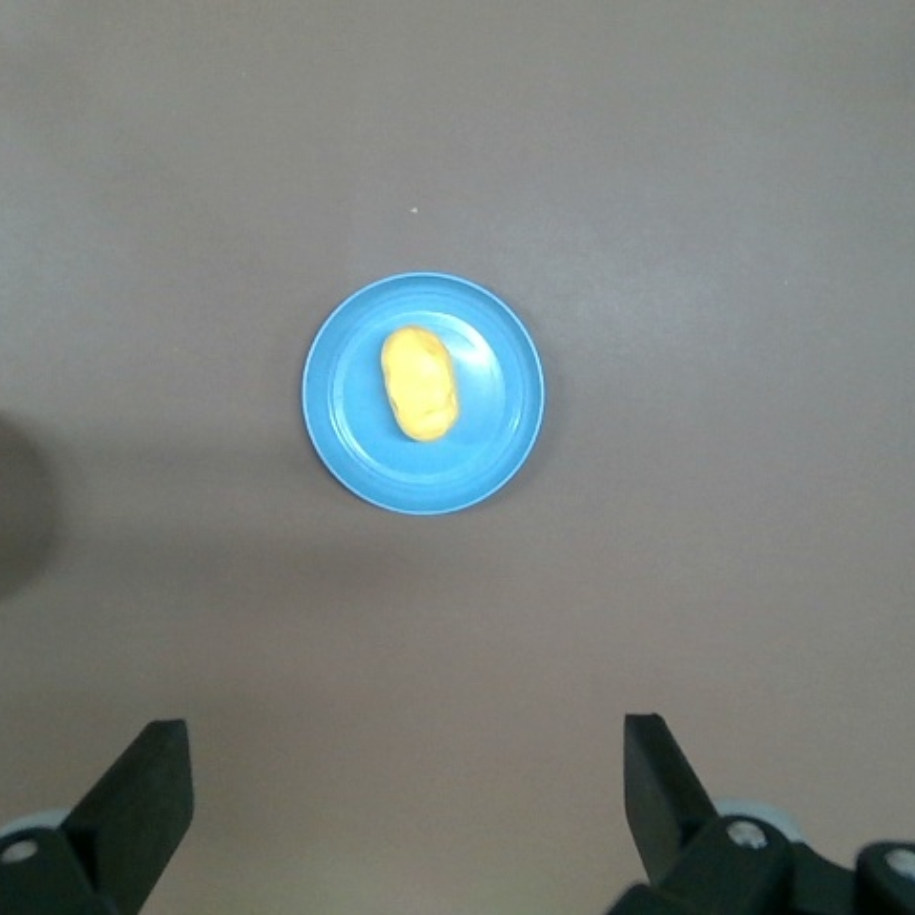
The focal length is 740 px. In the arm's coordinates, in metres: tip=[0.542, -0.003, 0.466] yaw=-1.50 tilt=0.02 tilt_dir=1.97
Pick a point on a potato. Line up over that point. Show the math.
Potato: pixel (420, 382)
Spot straight below the gripper: (450, 463)
Offset right in the image ≈ -0.022 m
Offset up in the image ≈ 0.069 m
Image right, in the arm's axes = (cos(yaw), sin(yaw)) = (cos(-1.50), sin(-1.50)) = (0.071, -0.997)
Image up, in the arm's axes = (-sin(yaw), cos(yaw)) = (0.997, 0.071)
Move = offset right × image right + offset up × image up = -0.022 × (0.071, -0.997) + 0.069 × (0.997, 0.071) = (0.067, 0.027) m
New position = tip + move = (0.542, -0.003) + (0.067, 0.027) = (0.609, 0.024) m
Distance to move = √(0.067² + 0.027²) = 0.072 m
Lined up already (within 0.02 m)? 0.072 ≥ 0.02, so no
